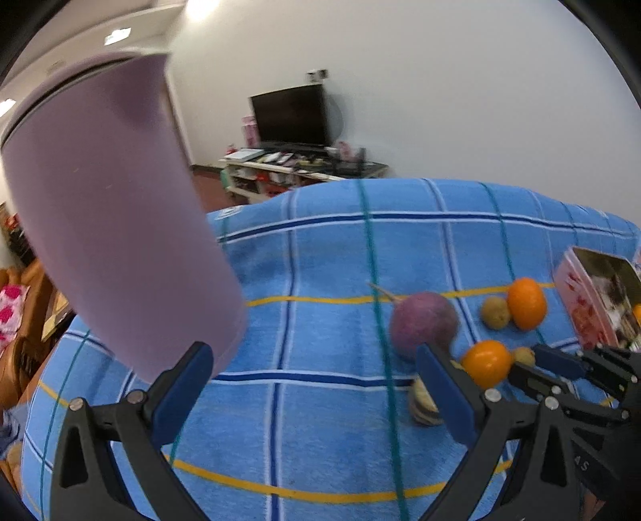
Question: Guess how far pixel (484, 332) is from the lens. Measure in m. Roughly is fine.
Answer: Approximately 0.17 m.

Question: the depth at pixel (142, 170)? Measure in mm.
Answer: Close to 94 mm.

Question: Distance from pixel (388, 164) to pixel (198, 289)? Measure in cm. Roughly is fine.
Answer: ~153 cm

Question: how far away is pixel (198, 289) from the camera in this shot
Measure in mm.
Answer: It's about 150 mm away.

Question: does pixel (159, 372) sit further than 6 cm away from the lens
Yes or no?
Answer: Yes.

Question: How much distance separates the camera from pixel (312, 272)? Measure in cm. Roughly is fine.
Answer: Roughly 23 cm from the viewpoint.

